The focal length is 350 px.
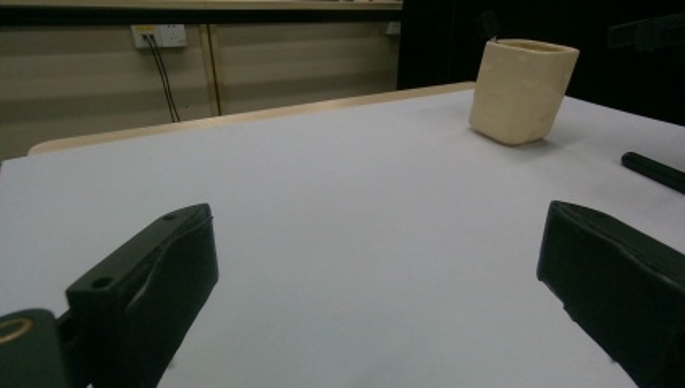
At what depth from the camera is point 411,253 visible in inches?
9.80

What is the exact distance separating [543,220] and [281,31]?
1.438 meters

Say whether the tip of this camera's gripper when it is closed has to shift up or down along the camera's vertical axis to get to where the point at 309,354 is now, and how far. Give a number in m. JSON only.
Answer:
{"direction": "down", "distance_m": 0.074}

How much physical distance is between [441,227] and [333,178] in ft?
0.366

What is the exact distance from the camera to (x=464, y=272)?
235mm

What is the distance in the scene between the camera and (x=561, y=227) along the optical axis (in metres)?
0.086

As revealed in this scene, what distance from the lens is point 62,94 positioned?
3.770ft

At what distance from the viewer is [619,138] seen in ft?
1.521

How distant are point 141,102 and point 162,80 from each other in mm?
114

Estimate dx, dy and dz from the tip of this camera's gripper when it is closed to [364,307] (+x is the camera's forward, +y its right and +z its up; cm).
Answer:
(9.2, 0.3, -5.9)

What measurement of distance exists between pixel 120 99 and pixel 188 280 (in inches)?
56.93

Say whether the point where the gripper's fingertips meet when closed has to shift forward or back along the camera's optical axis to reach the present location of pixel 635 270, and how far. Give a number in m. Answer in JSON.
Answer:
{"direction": "back", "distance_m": 0.047}

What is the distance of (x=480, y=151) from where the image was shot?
1.333ft

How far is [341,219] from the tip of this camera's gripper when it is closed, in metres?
0.168

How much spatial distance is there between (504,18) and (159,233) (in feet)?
4.701

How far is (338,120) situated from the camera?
46.9cm

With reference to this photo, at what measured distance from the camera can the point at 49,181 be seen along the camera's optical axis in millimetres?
306

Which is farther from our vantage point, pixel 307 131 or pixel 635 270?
pixel 307 131

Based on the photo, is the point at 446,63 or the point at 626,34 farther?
the point at 446,63

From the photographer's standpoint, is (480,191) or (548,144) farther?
(548,144)

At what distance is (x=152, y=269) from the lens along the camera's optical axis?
0.066 meters

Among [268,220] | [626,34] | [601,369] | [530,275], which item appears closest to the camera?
[601,369]

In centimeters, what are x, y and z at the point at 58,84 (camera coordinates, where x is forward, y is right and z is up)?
(113.3, -92.6, 35.7)

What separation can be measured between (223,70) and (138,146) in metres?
1.172

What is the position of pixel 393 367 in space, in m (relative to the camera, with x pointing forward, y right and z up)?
(0.175, 0.025, -0.087)

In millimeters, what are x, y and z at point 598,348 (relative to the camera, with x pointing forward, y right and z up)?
(189, 139, -84)

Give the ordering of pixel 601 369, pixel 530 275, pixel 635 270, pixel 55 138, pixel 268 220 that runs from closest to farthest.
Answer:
1. pixel 635 270
2. pixel 601 369
3. pixel 530 275
4. pixel 268 220
5. pixel 55 138
